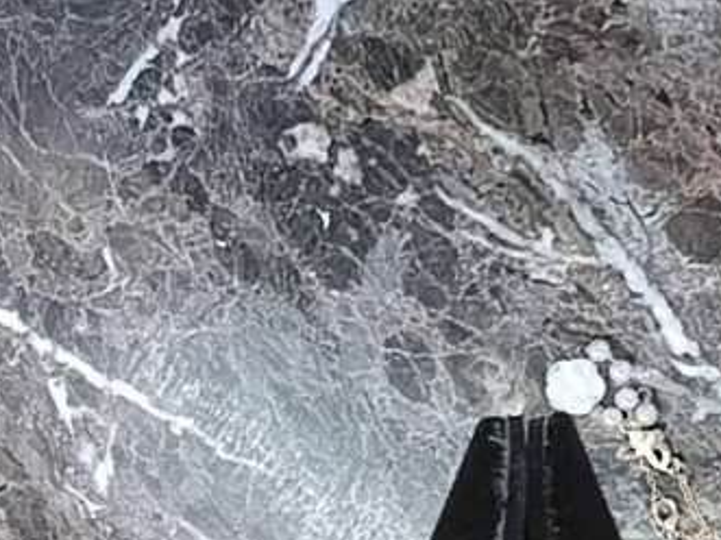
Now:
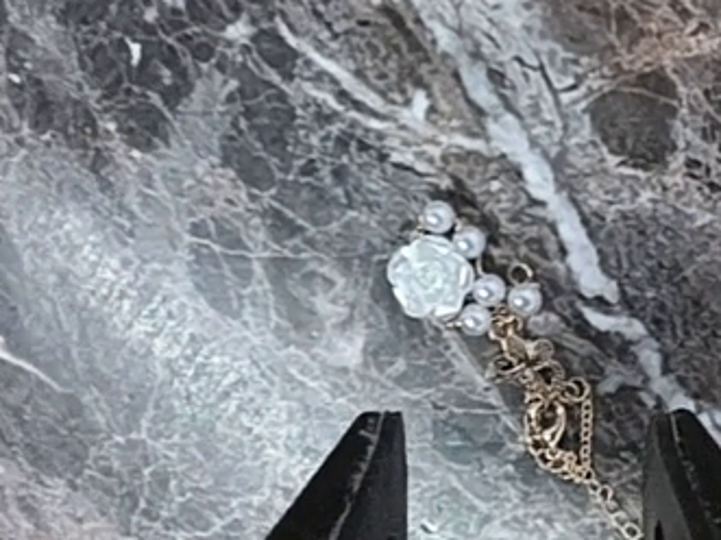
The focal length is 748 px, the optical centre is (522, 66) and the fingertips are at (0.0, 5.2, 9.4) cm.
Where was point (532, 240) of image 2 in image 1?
[635, 320]
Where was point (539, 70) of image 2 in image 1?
[627, 205]
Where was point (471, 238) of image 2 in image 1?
[600, 347]
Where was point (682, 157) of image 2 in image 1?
out of view
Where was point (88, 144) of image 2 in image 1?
[293, 289]
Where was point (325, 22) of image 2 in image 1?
[472, 187]
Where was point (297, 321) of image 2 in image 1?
[472, 398]
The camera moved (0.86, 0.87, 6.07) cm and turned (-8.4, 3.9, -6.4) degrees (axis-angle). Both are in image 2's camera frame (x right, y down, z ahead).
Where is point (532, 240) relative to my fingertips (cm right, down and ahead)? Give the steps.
Same point in image 1: (635, 320)
Lens distortion: too large to triangulate
Estimated depth ≈ 12.9 cm
Right of the camera = (x - centre x) · depth / focal length = (532 - 522) · 12.9 / 748 = 0.2 cm
Down from the camera = (y - centre y) · depth / focal length = (240 - 66) · 12.9 / 748 = 3.0 cm
Offset = (right, down, depth) - fingertips = (0.2, 3.0, 12.9) - (0.0, 5.2, 9.4) = (0.2, -2.2, 3.5) cm
If I closed now, would that point be between the fingertips? no
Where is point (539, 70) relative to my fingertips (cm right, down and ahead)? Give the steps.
Same point in image 1: (627, 205)
Lens distortion: small
With the camera's turn undone = (627, 205) rotated by (8.4, -3.9, 6.4) degrees = (564, 101)
Parallax in y = 101 - 70 = 31 px
Pixels from centre = 101 - 66 = 35 px
Depth = (focal length · move down - pixels from centre · move ahead) / parallax = (748 · 0.87 - 35 · 6.07) / 31 = (650.76 - 212.45) / 31 = 438.31 / 31 = 14.1 cm
Right of the camera = (x - centre x) · depth / focal length = (539 - 522) · 14.1 / 748 = 0.3 cm
Down from the camera = (y - centre y) · depth / focal length = (70 - 66) · 14.1 / 748 = 0.1 cm
Offset = (right, down, depth) - fingertips = (0.3, 0.1, 14.1) - (0.0, 5.2, 9.4) = (0.3, -5.1, 4.7) cm
If I closed now, would that point be between the fingertips? no
